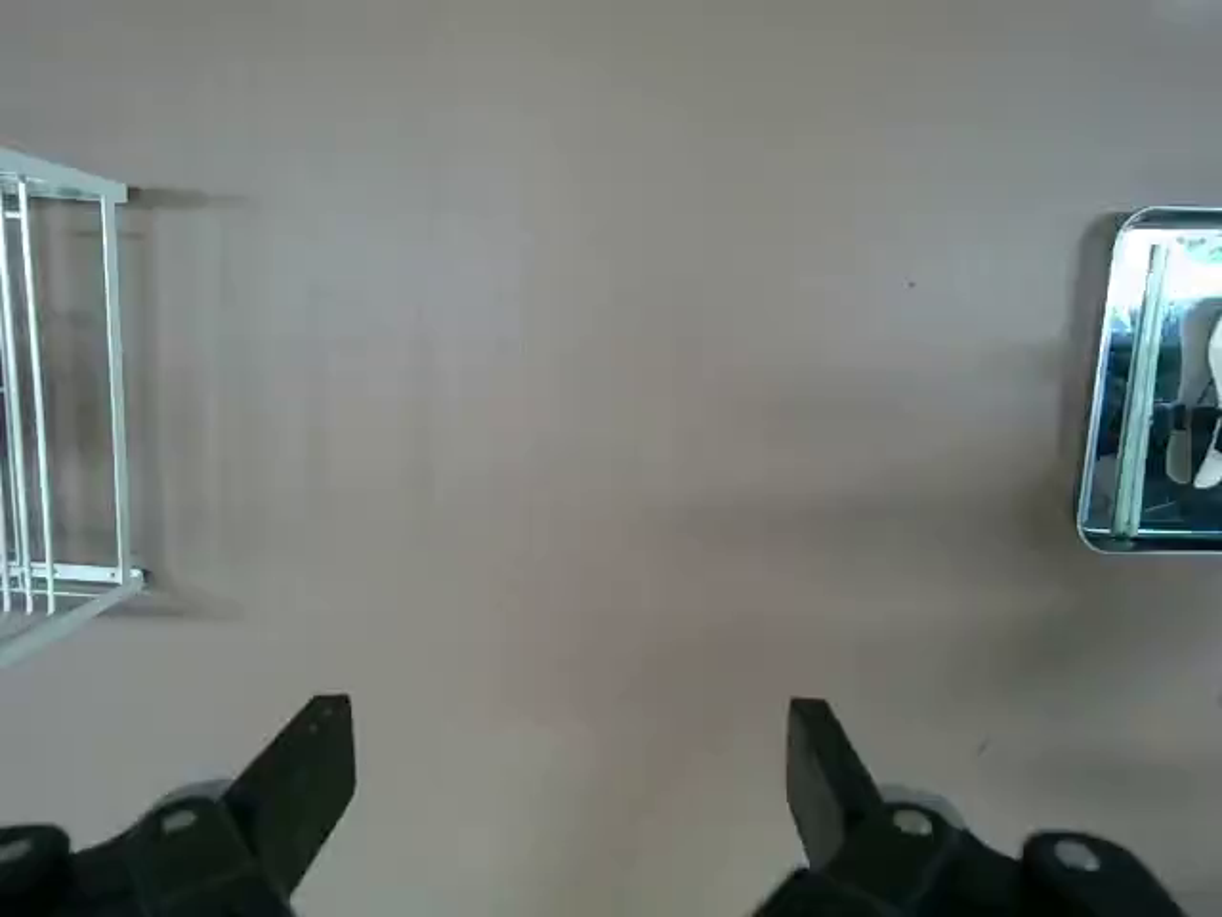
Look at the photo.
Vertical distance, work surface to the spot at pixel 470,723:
0.0 cm.
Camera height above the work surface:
57.8 cm.
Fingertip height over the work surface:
43.3 cm.
